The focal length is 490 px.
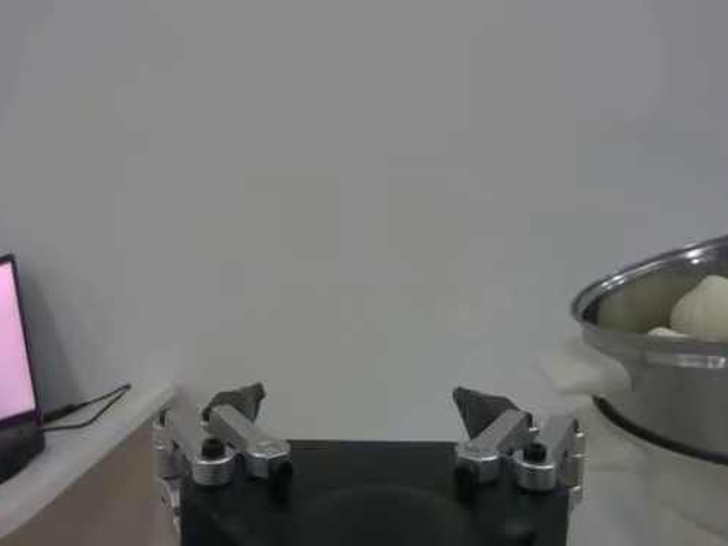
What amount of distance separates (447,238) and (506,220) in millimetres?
81

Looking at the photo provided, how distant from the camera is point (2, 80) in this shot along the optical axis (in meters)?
0.668

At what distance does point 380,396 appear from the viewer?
2.263ft

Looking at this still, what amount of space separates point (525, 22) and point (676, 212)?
0.313m

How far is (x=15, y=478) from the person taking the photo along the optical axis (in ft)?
1.489

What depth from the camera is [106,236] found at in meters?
0.683

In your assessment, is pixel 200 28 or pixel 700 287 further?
pixel 200 28

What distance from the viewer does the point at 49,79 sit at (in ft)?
2.182

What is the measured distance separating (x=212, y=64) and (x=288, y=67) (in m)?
0.105

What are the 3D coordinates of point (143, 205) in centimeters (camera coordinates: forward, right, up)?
(67.7, -31.4, 9.6)

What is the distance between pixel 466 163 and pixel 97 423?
571mm

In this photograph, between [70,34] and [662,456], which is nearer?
[662,456]

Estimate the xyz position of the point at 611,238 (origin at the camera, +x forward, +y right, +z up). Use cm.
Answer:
(65.3, 32.4, 4.6)

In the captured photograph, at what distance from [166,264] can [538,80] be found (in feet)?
1.841

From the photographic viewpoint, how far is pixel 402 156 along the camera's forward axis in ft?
2.150

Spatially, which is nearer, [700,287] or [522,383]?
[700,287]

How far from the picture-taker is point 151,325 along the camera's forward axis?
0.693 m

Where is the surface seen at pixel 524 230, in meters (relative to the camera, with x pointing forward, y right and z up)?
(0.658, 0.212, 0.056)

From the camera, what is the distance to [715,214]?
64.4cm

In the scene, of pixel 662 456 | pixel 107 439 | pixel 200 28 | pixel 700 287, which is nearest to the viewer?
pixel 662 456

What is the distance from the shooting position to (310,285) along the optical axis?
0.678 m

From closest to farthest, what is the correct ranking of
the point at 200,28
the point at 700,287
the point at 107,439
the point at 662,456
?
the point at 662,456 → the point at 700,287 → the point at 107,439 → the point at 200,28

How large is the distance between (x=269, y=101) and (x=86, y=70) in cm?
26.5
